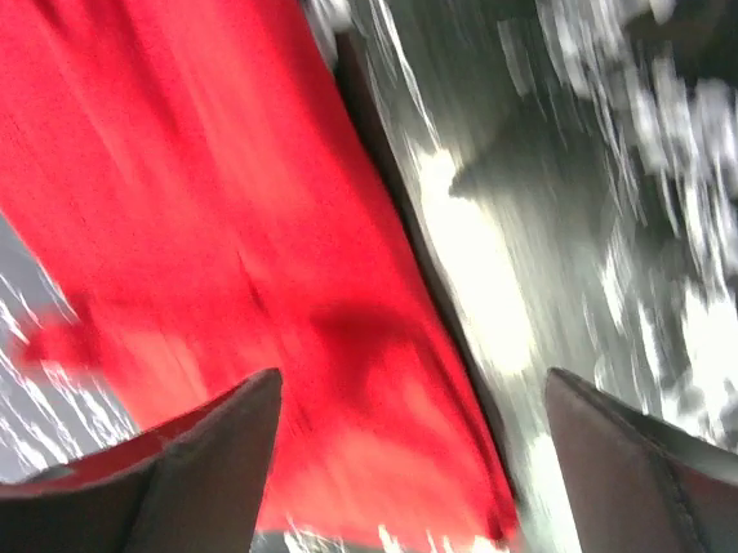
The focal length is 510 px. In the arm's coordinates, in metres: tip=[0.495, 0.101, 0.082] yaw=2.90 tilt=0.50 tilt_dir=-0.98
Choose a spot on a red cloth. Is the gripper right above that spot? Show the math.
Red cloth: at (190, 184)
Where the gripper would land: (478, 278)
Gap right in the picture ≈ -0.133 m
Gap up in the picture ≈ 0.028 m
Picture right, in the arm's axes = (cos(yaw), sin(yaw)) = (cos(2.90), sin(2.90)) = (-0.971, 0.239)
Picture up, in the arm's axes = (-sin(yaw), cos(yaw)) = (-0.239, -0.971)
Move = gap right × picture right + gap up × picture up = -0.133 × (-0.971, 0.239) + 0.028 × (-0.239, -0.971) = (0.122, -0.059) m
New position = tip + move = (0.495, 0.101) + (0.122, -0.059) = (0.617, 0.042) m
Length of the move = √(0.122² + (-0.059)²) = 0.136 m
Lined up (within 0.02 m)? 0.136 ≥ 0.02, so no
